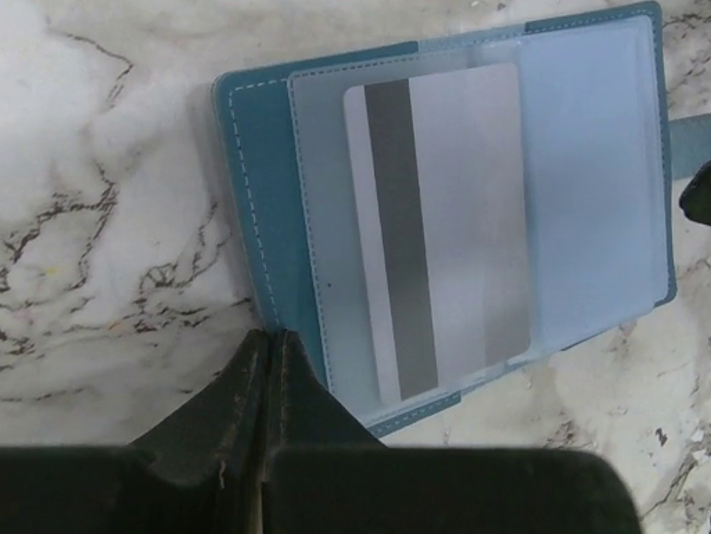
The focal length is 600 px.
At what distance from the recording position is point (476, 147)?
17.5 centimetres

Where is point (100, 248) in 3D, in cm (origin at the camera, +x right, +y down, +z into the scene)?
(-5.6, -0.4, 12.8)

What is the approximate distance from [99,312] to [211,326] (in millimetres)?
27

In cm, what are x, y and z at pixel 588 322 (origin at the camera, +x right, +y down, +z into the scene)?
(7.9, 1.9, 21.1)

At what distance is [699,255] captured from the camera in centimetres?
24.7

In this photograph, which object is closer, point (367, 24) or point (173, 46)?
point (173, 46)

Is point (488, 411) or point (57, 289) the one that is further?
point (488, 411)

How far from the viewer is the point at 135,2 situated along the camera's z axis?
12.5 centimetres

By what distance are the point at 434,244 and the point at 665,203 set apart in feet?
0.338

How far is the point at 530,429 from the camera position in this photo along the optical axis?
0.210 metres

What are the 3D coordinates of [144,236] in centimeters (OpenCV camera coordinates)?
(-4.8, -0.7, 13.3)

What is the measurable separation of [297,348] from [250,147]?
0.156 ft

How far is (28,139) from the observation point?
0.117 metres

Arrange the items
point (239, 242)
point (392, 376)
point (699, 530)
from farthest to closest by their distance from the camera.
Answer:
point (699, 530) → point (392, 376) → point (239, 242)

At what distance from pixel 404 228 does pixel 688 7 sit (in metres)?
0.143

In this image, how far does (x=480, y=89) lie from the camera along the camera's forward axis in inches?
6.81

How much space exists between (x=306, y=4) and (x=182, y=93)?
39 millimetres

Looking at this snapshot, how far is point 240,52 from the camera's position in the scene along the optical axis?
0.455ft

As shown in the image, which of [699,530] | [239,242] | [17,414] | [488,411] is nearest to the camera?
[17,414]

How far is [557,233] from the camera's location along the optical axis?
7.75 inches

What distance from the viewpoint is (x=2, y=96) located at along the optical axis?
114 millimetres

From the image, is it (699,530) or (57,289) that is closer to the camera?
(57,289)

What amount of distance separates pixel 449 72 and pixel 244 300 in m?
0.083
